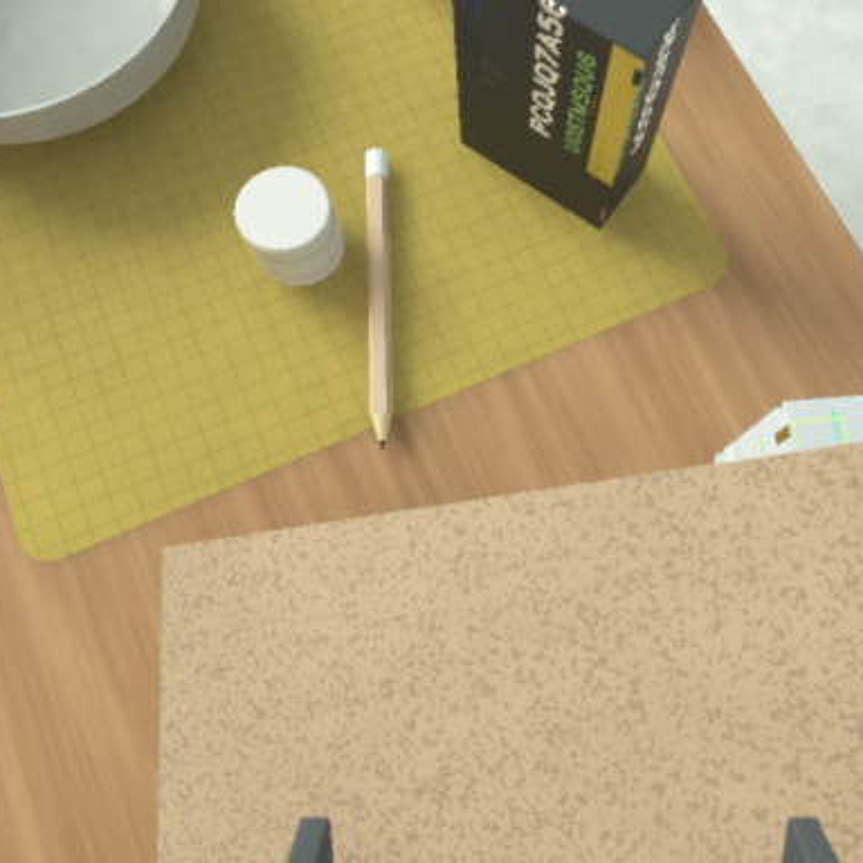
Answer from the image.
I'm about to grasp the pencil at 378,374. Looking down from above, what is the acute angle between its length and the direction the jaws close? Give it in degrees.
87 deg

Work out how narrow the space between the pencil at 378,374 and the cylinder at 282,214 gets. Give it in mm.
10 millimetres

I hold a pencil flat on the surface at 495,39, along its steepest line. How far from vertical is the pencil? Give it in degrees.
0 deg

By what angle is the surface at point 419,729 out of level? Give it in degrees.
21 deg

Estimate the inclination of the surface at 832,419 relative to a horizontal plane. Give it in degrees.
0 deg

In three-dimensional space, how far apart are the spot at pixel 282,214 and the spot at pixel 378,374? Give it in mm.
69 millimetres

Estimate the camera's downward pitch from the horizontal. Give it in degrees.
75 deg

